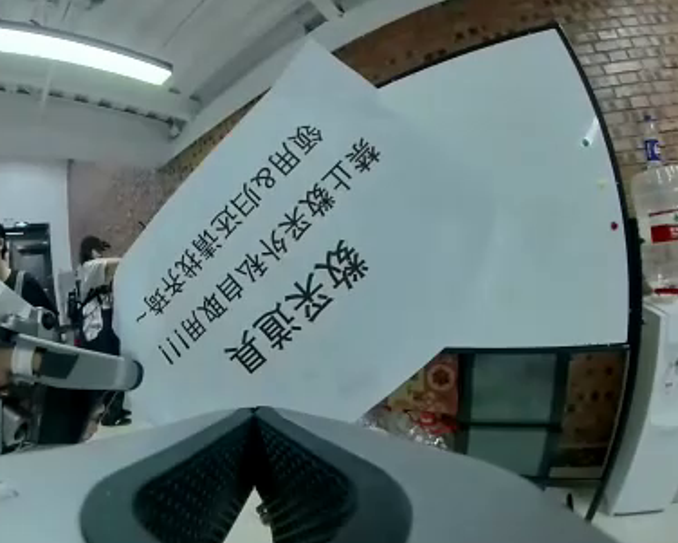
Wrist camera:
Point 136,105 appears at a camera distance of 68 in.
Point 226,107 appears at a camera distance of 79 in.
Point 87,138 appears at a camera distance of 62 in.
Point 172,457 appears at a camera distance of 2 in.
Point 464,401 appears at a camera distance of 39 in.
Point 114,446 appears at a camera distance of 2 in.
